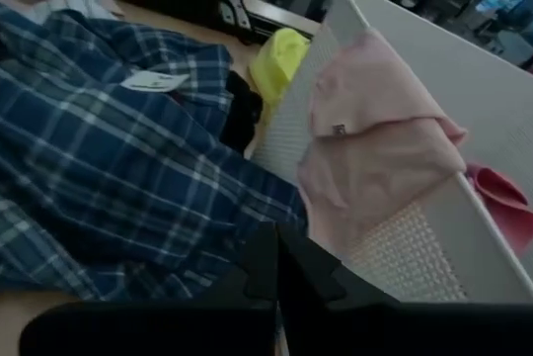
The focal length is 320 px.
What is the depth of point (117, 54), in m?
0.289
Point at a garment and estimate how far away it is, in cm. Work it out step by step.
Pixel: (514, 217)
Opposite edges: (482, 166), (530, 241)
Span in the image = sqrt((530 - 482)^2 + (241 - 166)^2) = 89 px
Real span: about 7.9 cm
Distance from the camera = focal length * real span / span in the image = 320 * 7.9 / 89 = 28.4 cm
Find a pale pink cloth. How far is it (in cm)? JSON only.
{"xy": [381, 154], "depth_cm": 20.1}
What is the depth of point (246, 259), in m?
0.077
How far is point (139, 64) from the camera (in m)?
0.294
